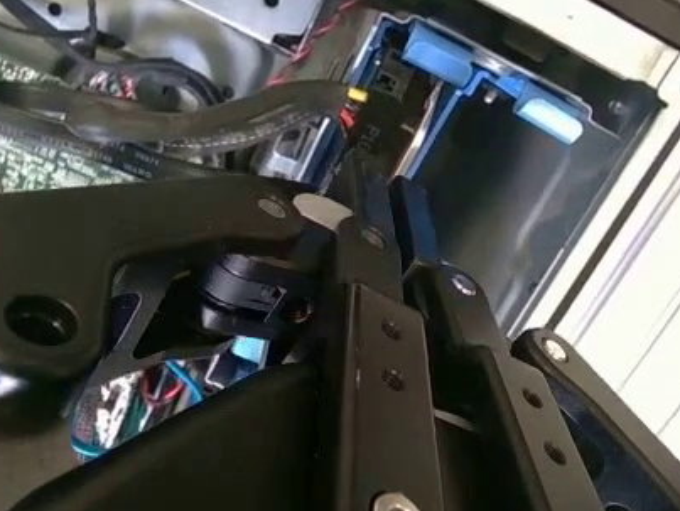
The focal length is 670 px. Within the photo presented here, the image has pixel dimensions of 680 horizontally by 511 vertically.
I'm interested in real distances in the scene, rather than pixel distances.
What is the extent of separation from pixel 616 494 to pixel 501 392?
0.084ft

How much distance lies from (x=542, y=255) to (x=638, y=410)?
0.236 metres

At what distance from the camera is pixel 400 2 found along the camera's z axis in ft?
0.524

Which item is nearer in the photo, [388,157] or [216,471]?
[216,471]

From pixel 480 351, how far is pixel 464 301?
0.061 ft

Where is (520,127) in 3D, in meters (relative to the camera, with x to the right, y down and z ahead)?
(0.065, -0.046, 0.236)

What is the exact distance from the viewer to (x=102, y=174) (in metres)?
0.310

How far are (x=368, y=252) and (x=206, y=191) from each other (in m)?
0.030

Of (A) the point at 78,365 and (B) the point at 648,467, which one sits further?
(B) the point at 648,467

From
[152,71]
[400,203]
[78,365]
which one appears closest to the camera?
[78,365]

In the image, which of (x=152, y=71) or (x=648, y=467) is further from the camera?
(x=152, y=71)

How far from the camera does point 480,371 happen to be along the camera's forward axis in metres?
0.100

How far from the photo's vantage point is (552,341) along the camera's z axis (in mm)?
121

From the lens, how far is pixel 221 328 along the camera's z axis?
0.375ft

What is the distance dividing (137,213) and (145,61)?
0.215m

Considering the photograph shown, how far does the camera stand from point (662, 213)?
332 millimetres

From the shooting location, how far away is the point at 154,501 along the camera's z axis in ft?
0.211

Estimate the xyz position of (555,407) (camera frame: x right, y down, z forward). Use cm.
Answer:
(3.1, 2.2, 9.6)

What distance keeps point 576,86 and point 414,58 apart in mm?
44

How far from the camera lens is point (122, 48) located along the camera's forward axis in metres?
0.295

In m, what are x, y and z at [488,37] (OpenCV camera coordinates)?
(0.036, -0.053, 0.158)

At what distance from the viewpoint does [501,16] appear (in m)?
0.156

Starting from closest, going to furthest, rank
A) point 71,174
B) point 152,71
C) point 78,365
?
point 78,365 < point 152,71 < point 71,174
